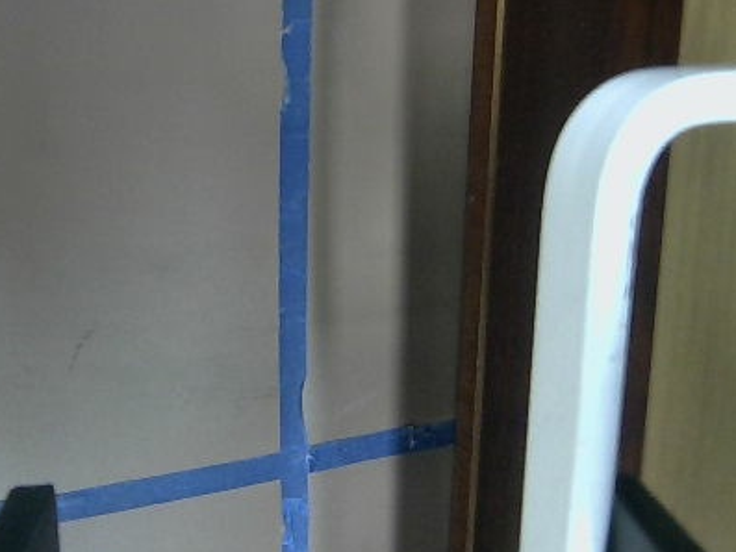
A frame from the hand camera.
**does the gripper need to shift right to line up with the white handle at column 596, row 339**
Yes.

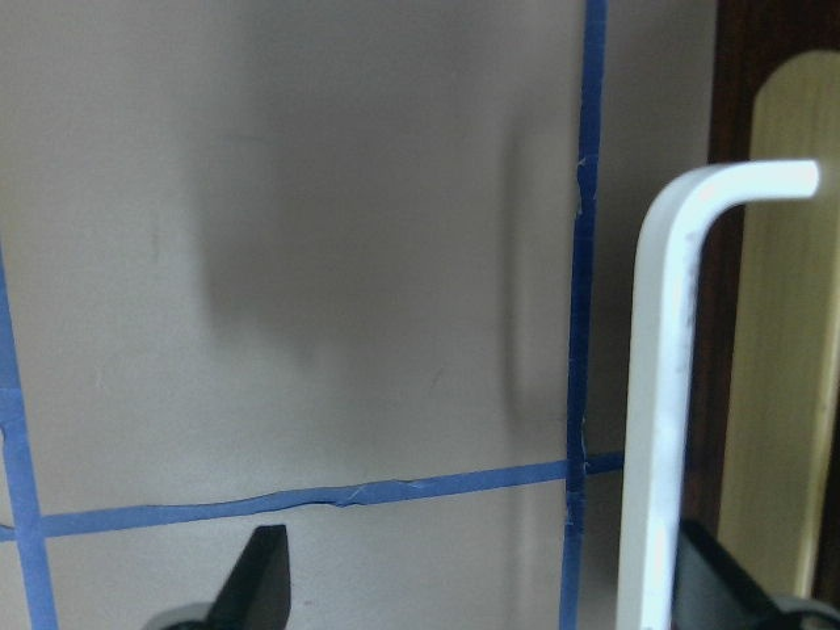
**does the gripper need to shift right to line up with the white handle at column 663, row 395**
Yes.

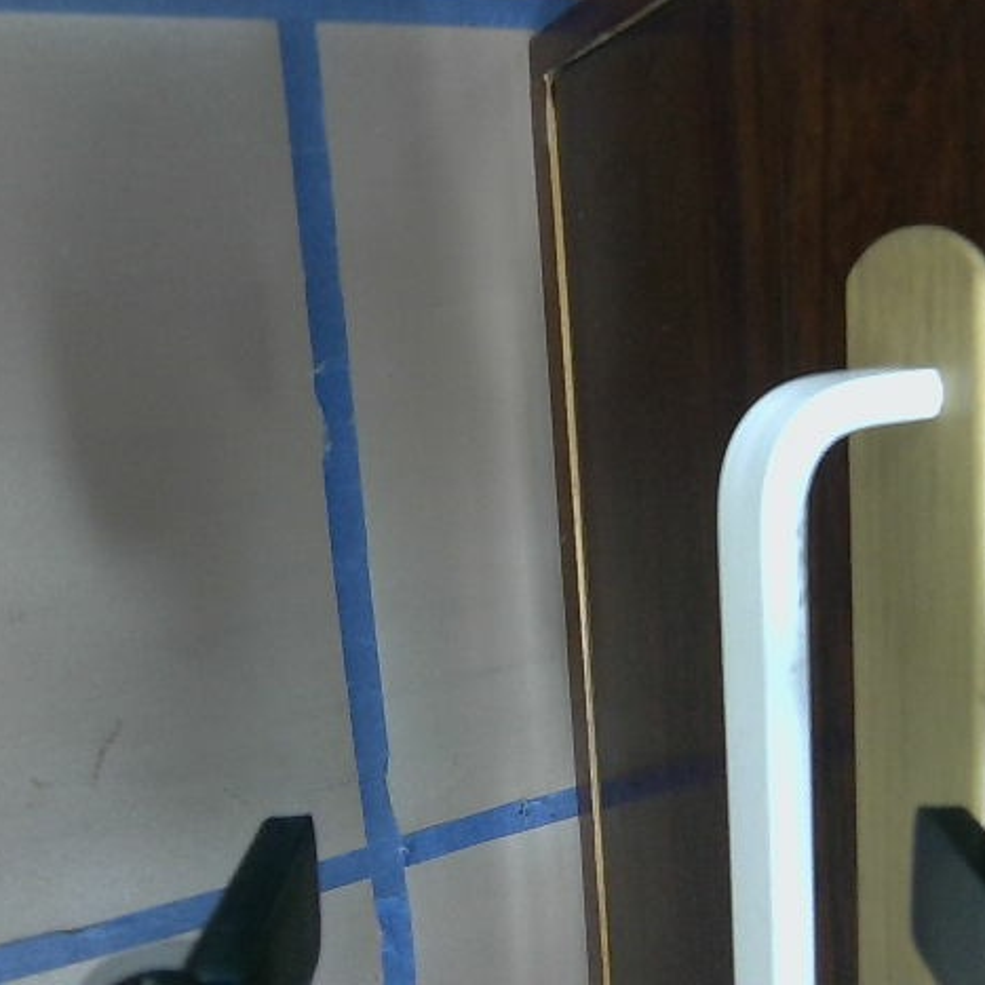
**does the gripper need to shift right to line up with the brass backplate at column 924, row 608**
Yes.

